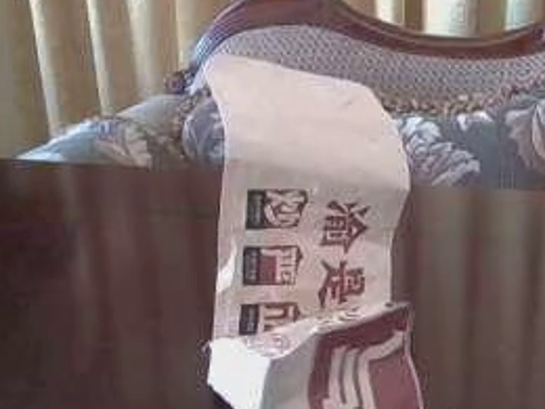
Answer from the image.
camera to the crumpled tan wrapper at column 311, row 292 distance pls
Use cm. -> around 27.1 cm
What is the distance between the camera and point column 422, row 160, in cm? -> around 136.0 cm
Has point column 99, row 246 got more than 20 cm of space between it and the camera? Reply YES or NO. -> YES
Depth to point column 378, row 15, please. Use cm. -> around 213.0 cm
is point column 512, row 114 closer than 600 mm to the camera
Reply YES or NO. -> NO
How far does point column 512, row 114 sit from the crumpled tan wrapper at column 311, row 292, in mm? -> around 1163 mm
